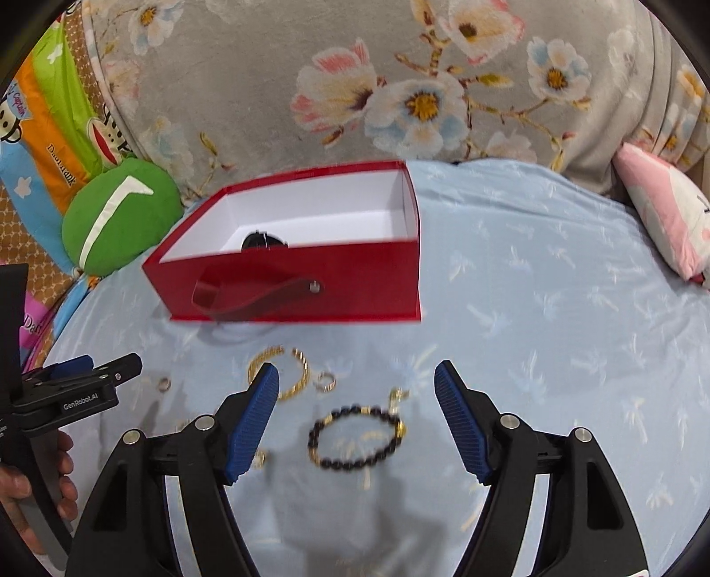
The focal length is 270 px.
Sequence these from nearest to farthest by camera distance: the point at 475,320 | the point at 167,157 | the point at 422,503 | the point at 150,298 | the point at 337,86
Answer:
1. the point at 422,503
2. the point at 475,320
3. the point at 150,298
4. the point at 337,86
5. the point at 167,157

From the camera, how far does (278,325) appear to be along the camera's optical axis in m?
0.29

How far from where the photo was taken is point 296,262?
237 millimetres

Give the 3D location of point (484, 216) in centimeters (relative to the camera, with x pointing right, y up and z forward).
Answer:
(21.3, 13.7, 41.0)

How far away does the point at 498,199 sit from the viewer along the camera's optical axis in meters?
0.41

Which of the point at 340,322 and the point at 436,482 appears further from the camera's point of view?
the point at 340,322

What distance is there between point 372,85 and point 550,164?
422 mm

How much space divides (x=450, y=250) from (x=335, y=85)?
382mm

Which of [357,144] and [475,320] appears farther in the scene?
[357,144]

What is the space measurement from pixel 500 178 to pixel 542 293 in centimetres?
28.9

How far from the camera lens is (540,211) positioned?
397 mm

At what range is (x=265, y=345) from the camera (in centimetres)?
26.9

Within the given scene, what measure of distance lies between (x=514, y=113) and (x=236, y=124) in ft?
1.93

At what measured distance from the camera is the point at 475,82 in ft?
1.22

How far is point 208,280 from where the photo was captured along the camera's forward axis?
26.2 centimetres

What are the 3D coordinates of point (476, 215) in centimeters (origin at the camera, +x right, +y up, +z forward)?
(19.8, 13.6, 41.1)

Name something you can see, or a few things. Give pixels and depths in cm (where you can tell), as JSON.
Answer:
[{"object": "blue sheet", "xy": [554, 310], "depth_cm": 24.9}, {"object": "black bead bracelet", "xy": [357, 437]}, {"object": "box", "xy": [264, 242]}]

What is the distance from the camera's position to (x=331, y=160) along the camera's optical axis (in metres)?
0.55
